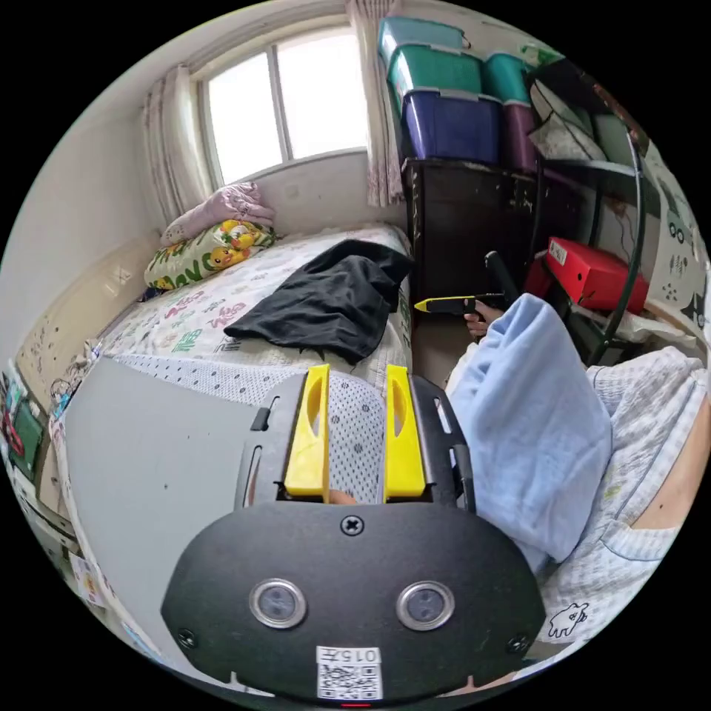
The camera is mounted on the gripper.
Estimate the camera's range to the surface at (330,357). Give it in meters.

0.423 meters.

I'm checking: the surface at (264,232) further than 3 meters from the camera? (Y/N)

N.

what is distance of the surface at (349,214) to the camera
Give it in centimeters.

151.2 centimeters.

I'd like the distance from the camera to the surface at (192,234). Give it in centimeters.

118.4 centimeters.

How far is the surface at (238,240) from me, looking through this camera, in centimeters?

123.3 centimeters.

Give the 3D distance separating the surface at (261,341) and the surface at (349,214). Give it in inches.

63.0 inches.

